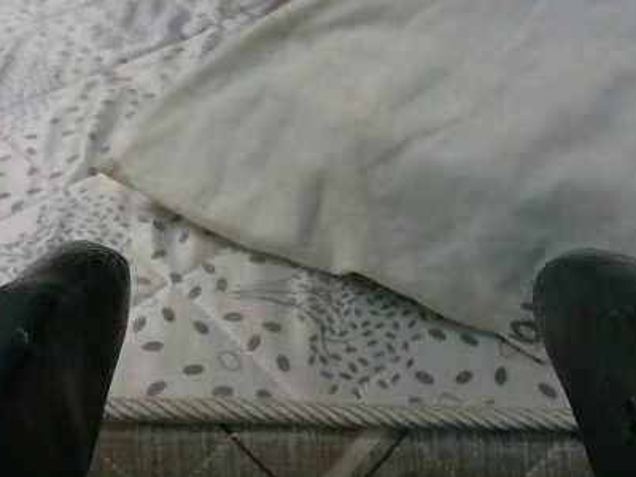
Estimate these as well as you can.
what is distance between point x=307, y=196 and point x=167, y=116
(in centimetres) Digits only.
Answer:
9.0
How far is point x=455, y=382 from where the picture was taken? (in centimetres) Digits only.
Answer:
28.4
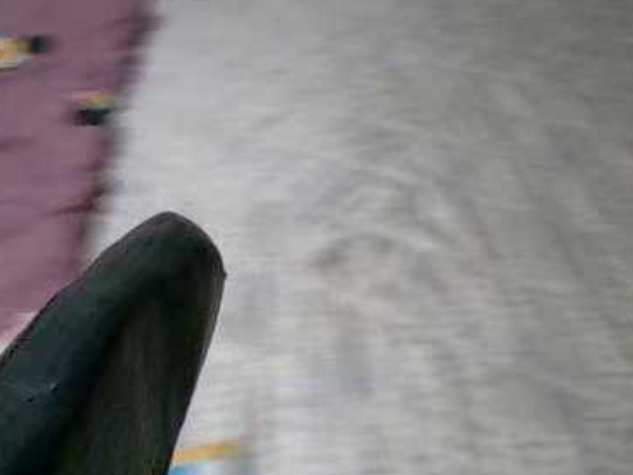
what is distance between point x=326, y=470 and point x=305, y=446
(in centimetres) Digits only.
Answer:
2.7
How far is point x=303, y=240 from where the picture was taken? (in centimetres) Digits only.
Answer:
71.5
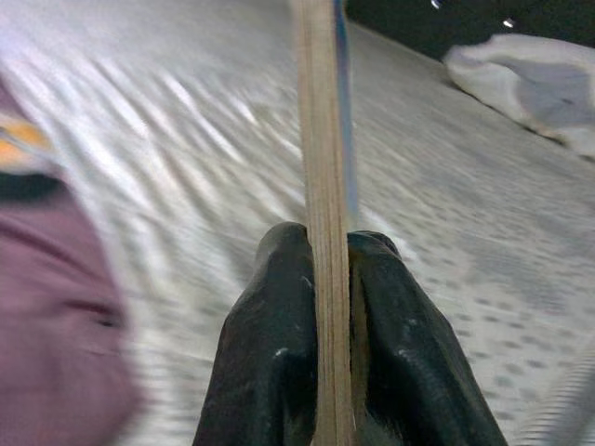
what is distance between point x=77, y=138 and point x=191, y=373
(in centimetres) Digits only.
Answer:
23.9
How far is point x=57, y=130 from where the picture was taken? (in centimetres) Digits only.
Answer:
31.5
